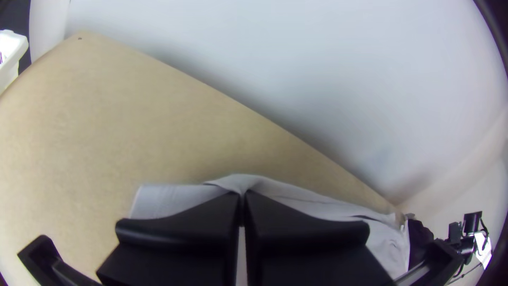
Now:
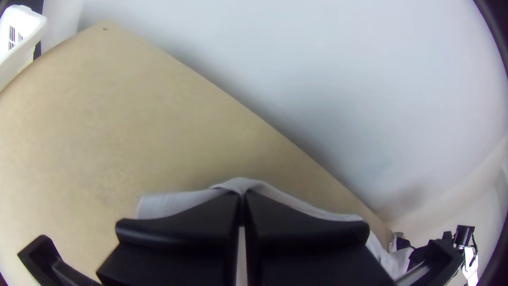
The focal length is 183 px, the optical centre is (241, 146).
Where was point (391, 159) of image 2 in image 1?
[393, 137]
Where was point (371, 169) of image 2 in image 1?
[374, 149]
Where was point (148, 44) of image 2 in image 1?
[120, 45]
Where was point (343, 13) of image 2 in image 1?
out of view
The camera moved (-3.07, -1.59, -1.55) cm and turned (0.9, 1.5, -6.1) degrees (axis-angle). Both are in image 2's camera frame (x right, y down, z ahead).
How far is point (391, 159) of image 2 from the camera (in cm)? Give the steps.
Same point in image 1: (393, 137)
Lens distortion: too large to triangulate
Depth ≈ 48.0 cm
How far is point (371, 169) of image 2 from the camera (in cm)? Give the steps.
Same point in image 1: (374, 149)
Lens distortion: too large to triangulate
Depth ≈ 53.9 cm
